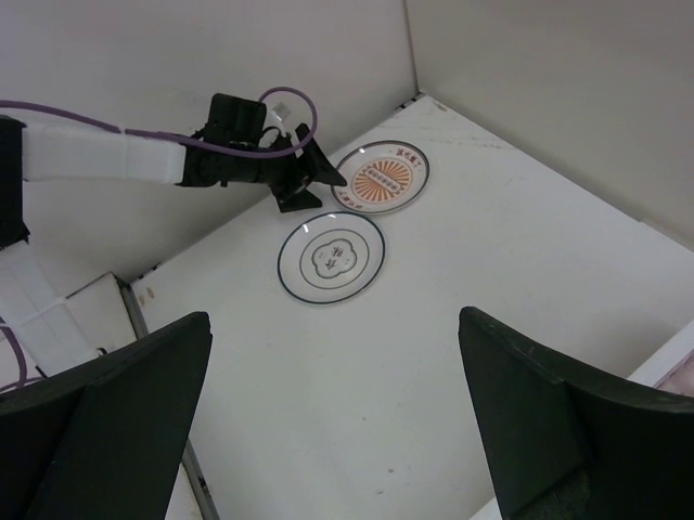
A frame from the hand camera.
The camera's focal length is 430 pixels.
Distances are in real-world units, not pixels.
The distance from the point at 31,470 to the point at 639,355 is 23.8 inches.
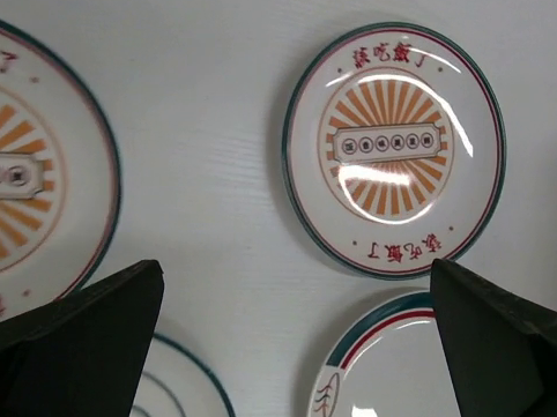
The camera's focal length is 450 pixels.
The distance from the point at 494,89 to the point at 127,314 is 13.1 inches.
